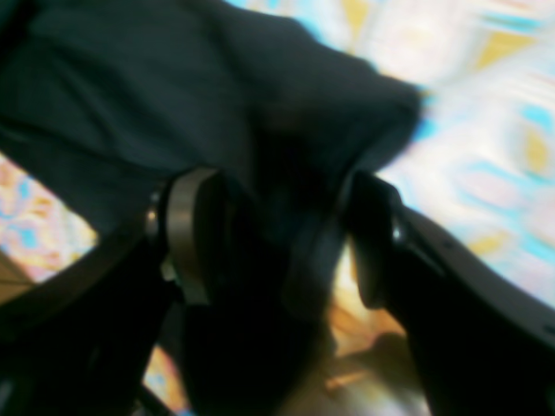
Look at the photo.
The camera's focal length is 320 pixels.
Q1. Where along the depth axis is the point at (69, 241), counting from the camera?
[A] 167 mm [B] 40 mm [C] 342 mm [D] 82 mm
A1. A

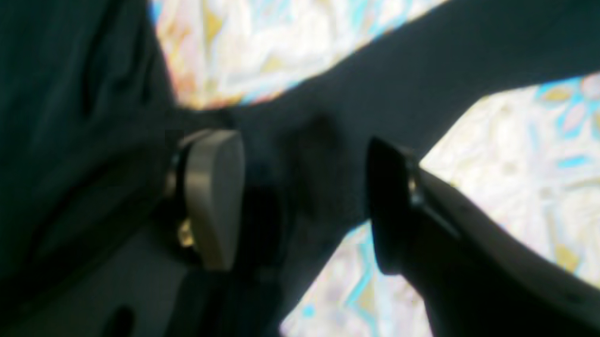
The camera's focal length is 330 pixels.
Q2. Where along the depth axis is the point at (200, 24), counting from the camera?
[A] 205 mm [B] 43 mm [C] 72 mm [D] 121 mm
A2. A

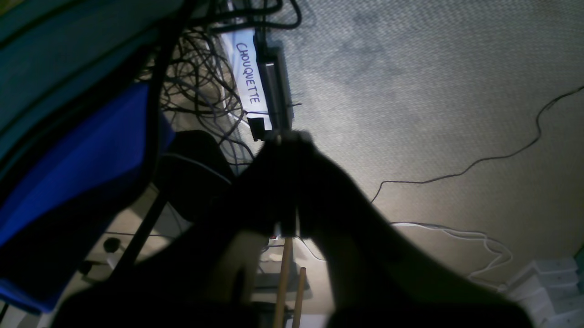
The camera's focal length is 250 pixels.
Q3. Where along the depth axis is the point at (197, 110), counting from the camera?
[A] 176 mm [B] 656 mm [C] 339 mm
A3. B

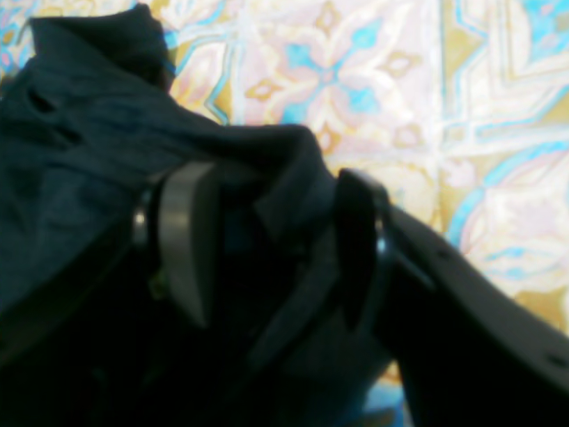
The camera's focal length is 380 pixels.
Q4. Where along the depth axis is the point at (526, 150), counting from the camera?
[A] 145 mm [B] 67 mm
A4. A

